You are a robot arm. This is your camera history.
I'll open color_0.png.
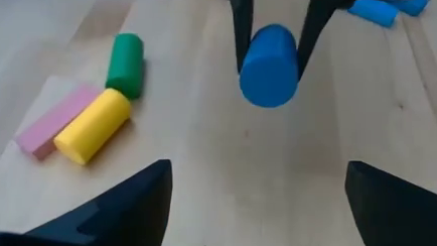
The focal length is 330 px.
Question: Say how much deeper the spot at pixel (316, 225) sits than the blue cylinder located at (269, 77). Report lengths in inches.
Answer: 3.3

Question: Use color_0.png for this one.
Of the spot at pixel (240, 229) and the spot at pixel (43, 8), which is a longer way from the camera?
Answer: spot at pixel (43, 8)

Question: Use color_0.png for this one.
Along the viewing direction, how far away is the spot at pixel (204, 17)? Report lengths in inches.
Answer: 15.1

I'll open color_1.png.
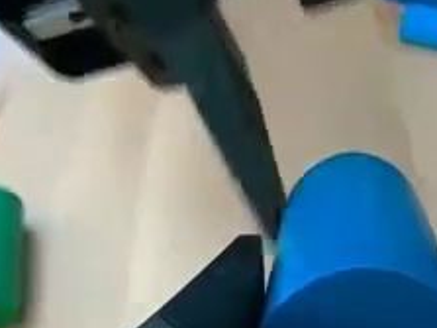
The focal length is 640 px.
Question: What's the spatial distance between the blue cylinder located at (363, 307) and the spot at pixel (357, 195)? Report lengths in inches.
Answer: 1.2

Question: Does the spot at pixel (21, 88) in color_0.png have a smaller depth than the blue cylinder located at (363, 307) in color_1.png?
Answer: no

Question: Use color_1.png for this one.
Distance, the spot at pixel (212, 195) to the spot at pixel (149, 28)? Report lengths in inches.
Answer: 6.9

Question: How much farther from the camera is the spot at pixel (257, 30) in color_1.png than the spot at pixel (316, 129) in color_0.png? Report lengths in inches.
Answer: 4.8

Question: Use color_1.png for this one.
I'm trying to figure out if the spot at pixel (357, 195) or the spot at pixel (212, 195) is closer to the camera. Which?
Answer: spot at pixel (357, 195)

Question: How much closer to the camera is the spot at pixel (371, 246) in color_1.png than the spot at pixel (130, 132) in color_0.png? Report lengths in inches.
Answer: 8.1

